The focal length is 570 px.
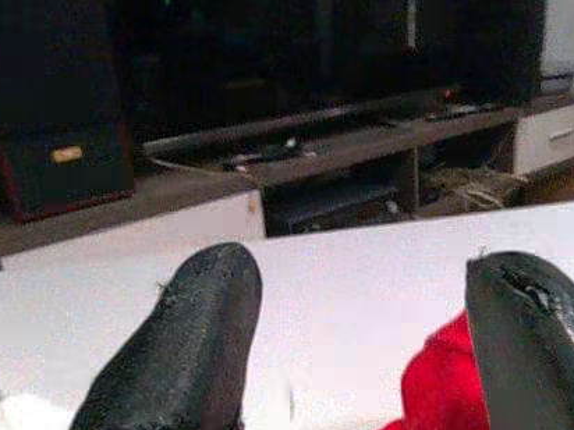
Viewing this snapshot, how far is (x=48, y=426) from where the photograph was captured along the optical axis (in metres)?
0.300

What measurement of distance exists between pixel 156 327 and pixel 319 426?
25.3cm

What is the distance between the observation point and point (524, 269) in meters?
0.083

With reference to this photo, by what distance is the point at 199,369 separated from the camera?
6.6 centimetres

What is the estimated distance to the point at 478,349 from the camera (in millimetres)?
94

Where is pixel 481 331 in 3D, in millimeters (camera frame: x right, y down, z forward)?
(32, 19, 91)

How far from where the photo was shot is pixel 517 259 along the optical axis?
87mm

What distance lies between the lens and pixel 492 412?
0.284ft

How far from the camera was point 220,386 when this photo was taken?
0.230 feet

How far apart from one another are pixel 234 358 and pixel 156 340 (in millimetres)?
13

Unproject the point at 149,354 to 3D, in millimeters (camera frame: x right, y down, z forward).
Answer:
(-16, 17, 69)

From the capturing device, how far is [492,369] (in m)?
0.085

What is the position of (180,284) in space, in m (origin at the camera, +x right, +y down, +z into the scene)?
(-0.015, 0.010, 0.083)

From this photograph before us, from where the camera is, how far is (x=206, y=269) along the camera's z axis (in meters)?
0.087
